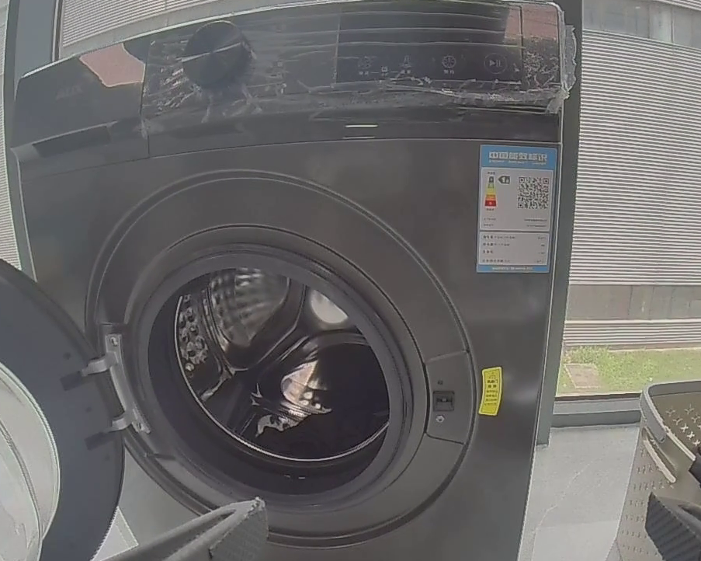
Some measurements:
I need to know if the spot at pixel [540, 271] is closer than 30 inches to the camera.
A. No
B. Yes
Answer: B
Depth to the spot at pixel [87, 335], please.
A. 5 inches
B. 18 inches
C. 9 inches
D. 36 inches
Answer: B
Estimate how far from the lens the spot at pixel [415, 386] is.
A. 9 inches
B. 27 inches
C. 5 inches
D. 15 inches
Answer: D
Compute the depth of the spot at pixel [122, 185] in camera coordinates.
A. 7 inches
B. 15 inches
C. 10 inches
Answer: B
Give me the range from the camera to the spot at pixel [315, 36].
A. 13 inches
B. 8 inches
C. 30 inches
D. 19 inches
Answer: A
Where along the depth axis is the spot at pixel [522, 137], counting from the camera?
A. 35 inches
B. 20 inches
C. 59 inches
D. 12 inches
Answer: D
